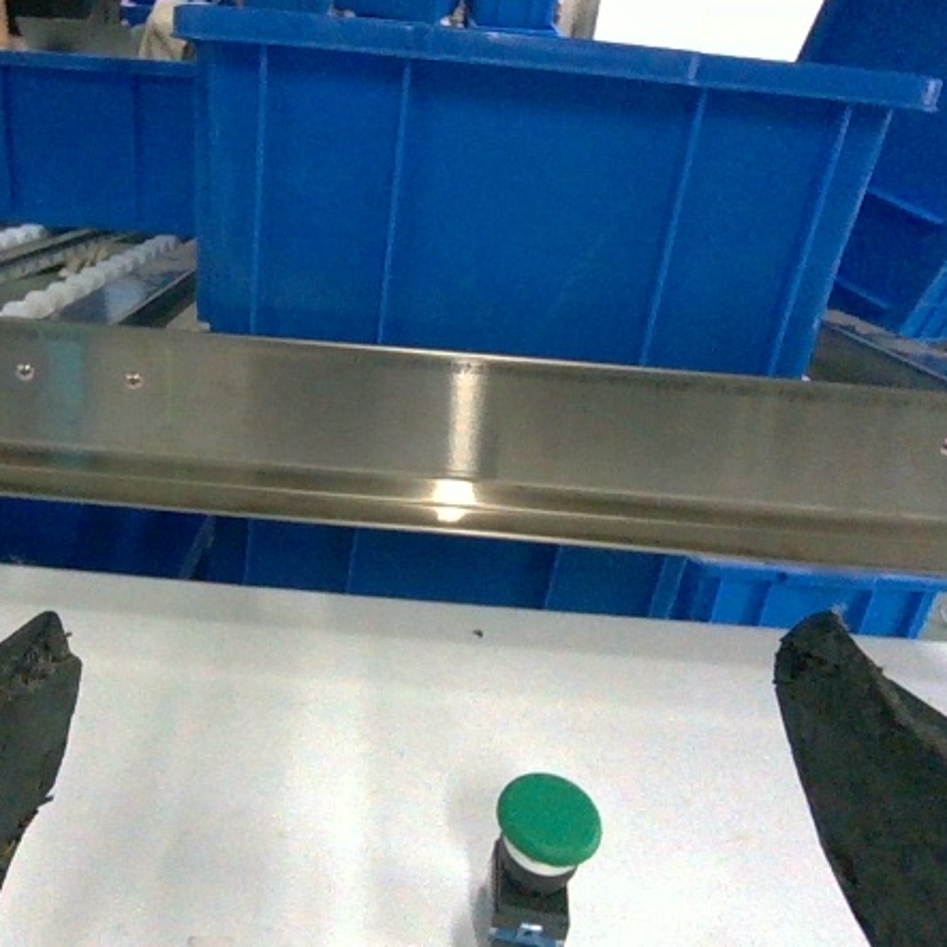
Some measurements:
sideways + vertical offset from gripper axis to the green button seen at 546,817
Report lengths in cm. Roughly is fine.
Move the gripper 6 cm right and 20 cm down.
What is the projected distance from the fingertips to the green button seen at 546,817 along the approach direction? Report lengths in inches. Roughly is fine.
Something like 5 in.
